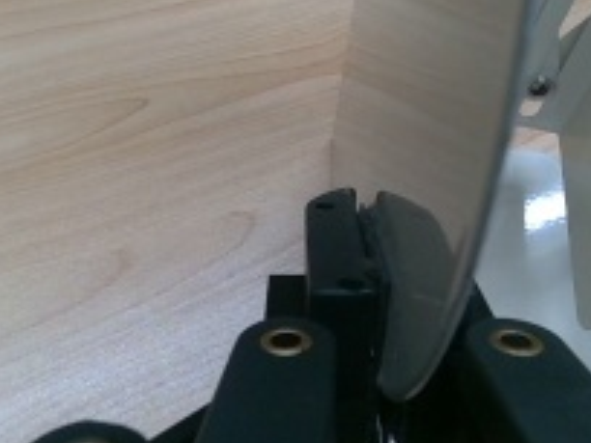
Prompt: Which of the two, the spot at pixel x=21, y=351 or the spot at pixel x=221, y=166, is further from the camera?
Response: spot at pixel x=221, y=166

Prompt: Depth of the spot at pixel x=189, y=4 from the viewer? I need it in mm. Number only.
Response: 266

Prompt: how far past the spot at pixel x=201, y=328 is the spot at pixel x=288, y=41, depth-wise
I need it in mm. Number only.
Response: 69

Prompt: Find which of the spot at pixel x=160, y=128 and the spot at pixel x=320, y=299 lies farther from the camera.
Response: spot at pixel x=160, y=128

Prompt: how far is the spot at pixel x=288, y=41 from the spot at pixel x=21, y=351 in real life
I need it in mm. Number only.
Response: 155

